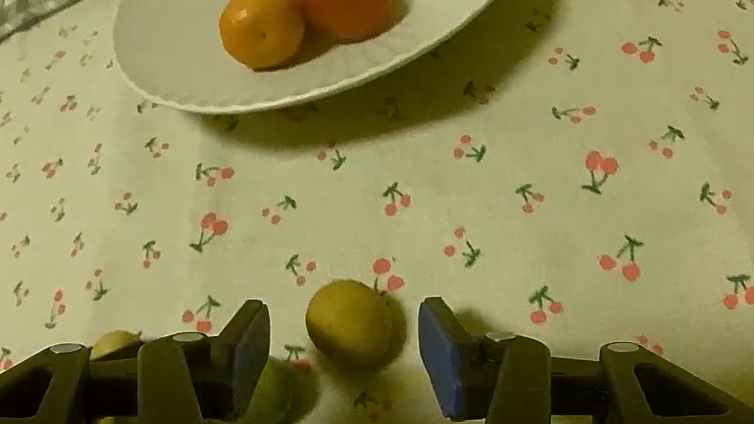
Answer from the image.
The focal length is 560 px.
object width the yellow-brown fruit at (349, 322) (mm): 28
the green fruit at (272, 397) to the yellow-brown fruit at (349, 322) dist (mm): 34
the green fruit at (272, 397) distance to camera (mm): 163
